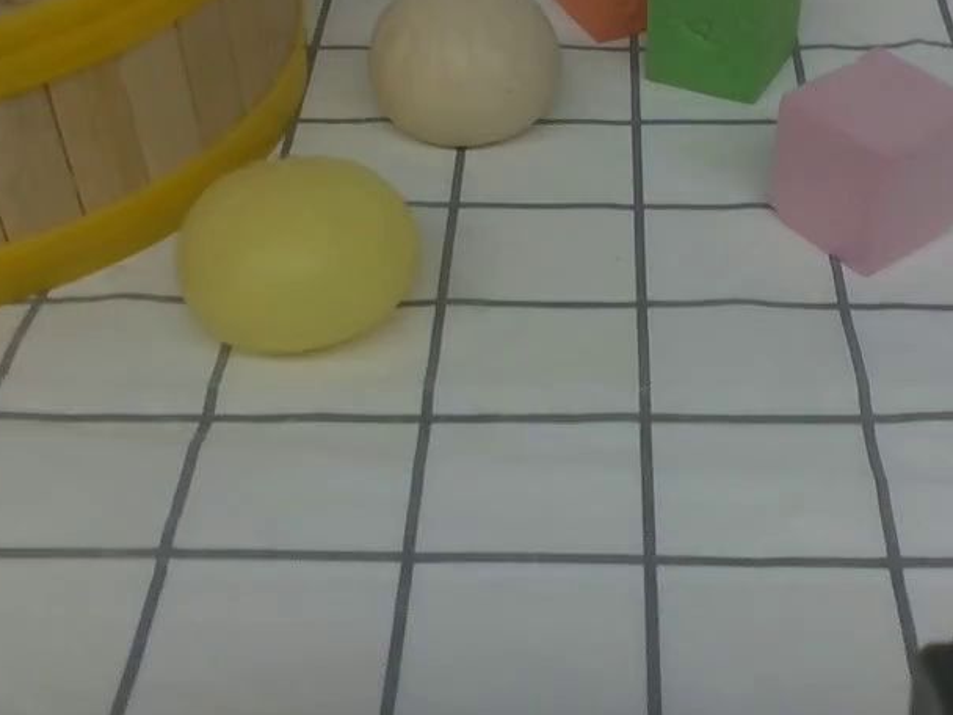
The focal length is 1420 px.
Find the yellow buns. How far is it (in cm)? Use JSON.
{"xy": [295, 253], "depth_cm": 30.6}
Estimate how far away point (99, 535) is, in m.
0.292
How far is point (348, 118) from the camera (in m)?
0.400
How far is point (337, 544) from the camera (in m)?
0.289
